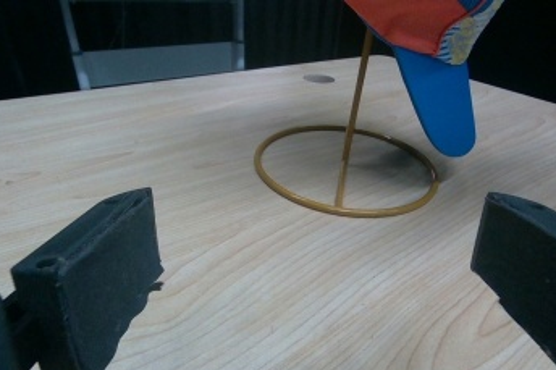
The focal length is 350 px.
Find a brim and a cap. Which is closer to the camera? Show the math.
Brim: pixel (435, 79), depth ≈ 24.0 cm
Cap: pixel (429, 28), depth ≈ 21.8 cm
Comparison: 21.8 < 24.0
Closer: cap
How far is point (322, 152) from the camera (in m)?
0.332
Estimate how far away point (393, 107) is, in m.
0.456
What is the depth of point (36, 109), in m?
0.385
